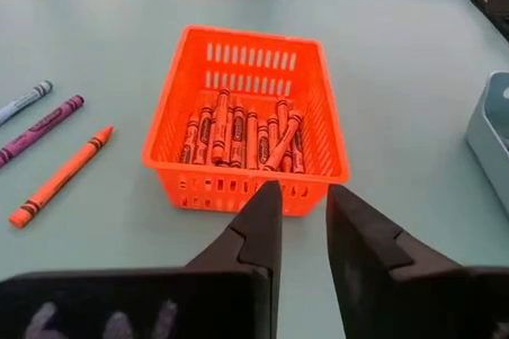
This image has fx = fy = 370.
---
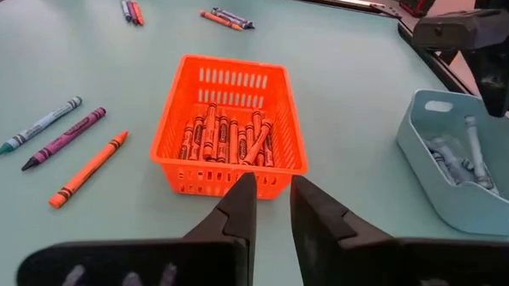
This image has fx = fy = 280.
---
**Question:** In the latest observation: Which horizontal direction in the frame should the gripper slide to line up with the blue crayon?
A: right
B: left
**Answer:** B

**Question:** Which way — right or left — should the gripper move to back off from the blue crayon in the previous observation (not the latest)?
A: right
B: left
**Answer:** A

